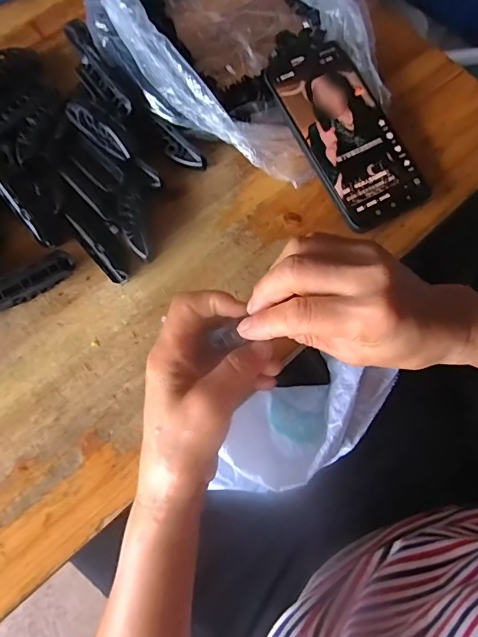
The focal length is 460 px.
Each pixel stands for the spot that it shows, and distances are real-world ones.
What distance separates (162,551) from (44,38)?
1.506 feet

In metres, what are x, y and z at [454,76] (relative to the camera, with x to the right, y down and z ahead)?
(0.206, -0.231, 0.422)

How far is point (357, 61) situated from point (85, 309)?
31.9cm

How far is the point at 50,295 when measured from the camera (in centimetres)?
36.2

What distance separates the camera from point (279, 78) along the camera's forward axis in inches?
15.38

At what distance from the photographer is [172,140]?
382 mm

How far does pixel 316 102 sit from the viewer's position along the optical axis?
1.259ft

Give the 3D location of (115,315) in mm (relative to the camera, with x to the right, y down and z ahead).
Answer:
(-94, -2, 357)

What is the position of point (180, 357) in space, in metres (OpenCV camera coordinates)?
(-0.033, 0.022, 0.261)

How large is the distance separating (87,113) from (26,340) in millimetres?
185

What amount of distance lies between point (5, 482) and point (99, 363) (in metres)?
0.098

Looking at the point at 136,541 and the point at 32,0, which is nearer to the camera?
the point at 136,541

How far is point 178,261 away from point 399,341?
197 millimetres

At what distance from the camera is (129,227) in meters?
0.360

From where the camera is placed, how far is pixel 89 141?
1.239ft

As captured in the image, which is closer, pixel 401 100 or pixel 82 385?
pixel 82 385

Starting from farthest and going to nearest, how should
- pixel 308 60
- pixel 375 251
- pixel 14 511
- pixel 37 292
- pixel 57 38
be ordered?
1. pixel 57 38
2. pixel 308 60
3. pixel 37 292
4. pixel 14 511
5. pixel 375 251

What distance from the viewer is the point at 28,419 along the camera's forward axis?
0.333 m

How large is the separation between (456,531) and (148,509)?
261mm

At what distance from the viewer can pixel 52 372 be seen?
343 millimetres

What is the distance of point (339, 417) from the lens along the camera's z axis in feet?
1.575

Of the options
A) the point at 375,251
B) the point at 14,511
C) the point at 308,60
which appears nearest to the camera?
the point at 375,251

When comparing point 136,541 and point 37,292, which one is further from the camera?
point 37,292
